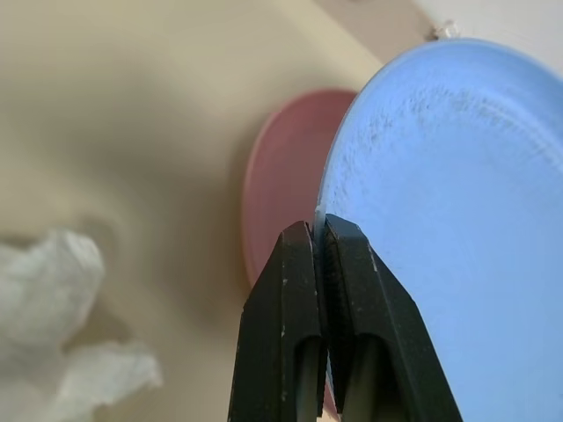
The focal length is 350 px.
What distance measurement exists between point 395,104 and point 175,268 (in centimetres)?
11.0

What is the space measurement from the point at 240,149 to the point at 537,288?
6.12 inches

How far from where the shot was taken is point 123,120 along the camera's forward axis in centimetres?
16.1

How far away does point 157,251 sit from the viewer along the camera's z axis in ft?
0.470

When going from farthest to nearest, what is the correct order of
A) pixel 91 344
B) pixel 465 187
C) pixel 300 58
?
pixel 300 58, pixel 465 187, pixel 91 344

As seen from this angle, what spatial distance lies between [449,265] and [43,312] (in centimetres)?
14.3

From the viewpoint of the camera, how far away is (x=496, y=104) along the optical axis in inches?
6.47

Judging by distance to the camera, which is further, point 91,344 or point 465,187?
point 465,187

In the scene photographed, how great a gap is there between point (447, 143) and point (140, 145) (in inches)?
5.44

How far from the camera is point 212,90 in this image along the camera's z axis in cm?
19.7

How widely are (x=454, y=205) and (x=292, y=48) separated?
17.6 centimetres

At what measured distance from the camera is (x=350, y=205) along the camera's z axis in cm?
11.9

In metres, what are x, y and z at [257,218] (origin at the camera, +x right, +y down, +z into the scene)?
(-0.009, 0.003, 0.159)

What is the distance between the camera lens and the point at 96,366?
111mm

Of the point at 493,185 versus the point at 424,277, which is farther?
the point at 493,185

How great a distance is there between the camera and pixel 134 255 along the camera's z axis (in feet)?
0.449

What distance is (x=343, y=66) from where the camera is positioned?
0.289 m

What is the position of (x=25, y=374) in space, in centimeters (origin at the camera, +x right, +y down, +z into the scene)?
(-7.4, 4.8, 10.2)

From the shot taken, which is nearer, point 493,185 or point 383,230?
point 383,230

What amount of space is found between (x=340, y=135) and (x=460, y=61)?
0.083 metres

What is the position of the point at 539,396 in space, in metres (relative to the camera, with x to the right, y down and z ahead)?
(0.101, 0.071, 0.133)

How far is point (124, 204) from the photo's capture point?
0.145m

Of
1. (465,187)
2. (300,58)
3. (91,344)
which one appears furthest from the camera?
(300,58)
